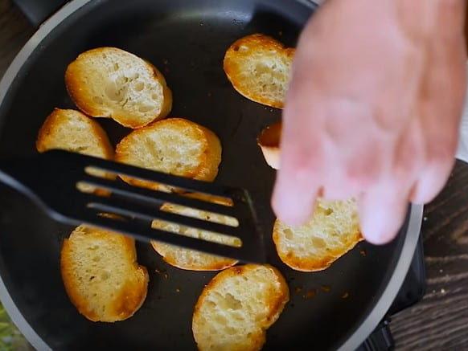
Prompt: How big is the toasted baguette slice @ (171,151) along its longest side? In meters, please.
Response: 0.071 m

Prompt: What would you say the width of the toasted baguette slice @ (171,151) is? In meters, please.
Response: 0.049 m

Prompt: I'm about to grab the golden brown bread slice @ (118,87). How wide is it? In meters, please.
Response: 0.046 m

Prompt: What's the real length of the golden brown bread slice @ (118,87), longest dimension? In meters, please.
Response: 0.075 m

